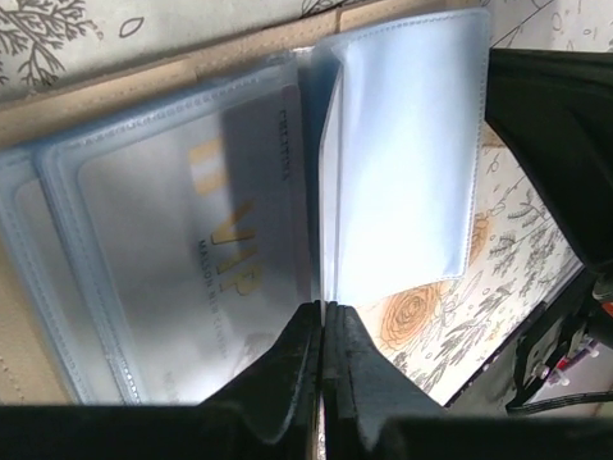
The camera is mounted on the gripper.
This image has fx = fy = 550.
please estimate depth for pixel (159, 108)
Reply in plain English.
Pixel (159, 108) appears at a camera distance of 11.4cm.
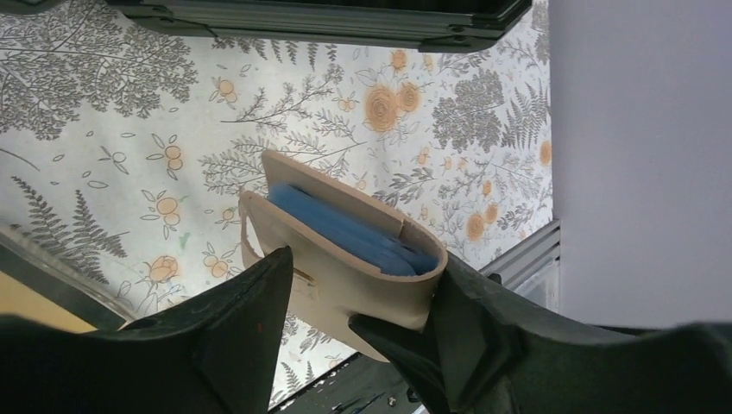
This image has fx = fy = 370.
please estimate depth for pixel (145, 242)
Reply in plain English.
Pixel (145, 242) appears at a camera distance of 24.7cm.
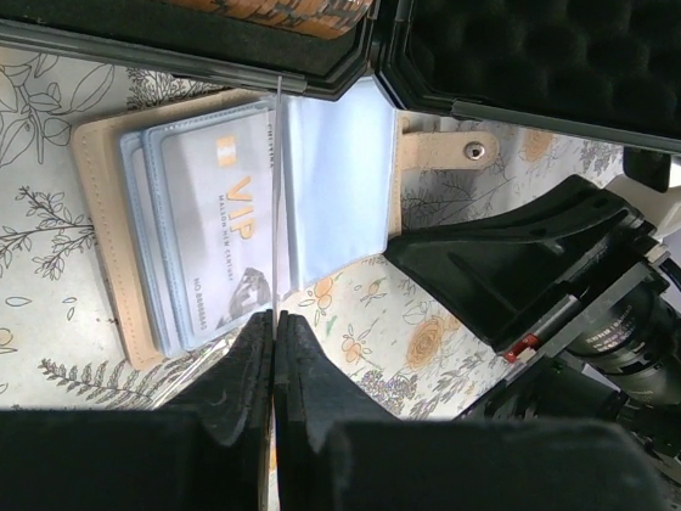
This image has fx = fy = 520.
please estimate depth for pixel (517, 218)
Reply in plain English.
Pixel (517, 218) appears at a camera distance of 30.5cm.
